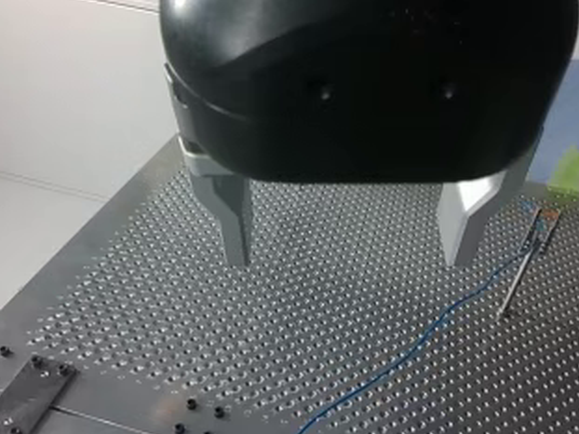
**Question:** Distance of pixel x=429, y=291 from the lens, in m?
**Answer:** 0.777 metres.

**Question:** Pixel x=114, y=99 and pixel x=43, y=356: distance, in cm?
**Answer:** 127.4 centimetres.

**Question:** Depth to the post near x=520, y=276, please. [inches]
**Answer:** 28.6 inches.

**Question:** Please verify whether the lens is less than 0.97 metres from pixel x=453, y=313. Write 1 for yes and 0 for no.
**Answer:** 1

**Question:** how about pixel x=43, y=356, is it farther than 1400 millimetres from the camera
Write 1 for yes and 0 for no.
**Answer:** 0

